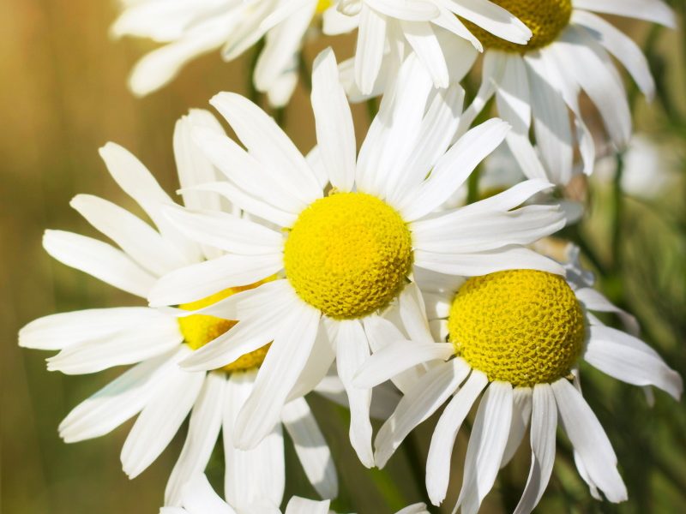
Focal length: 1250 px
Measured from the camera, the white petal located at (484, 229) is 133 millimeters away.
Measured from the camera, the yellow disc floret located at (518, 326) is 138 millimeters away.
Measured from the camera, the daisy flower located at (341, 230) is 137 millimeters away.
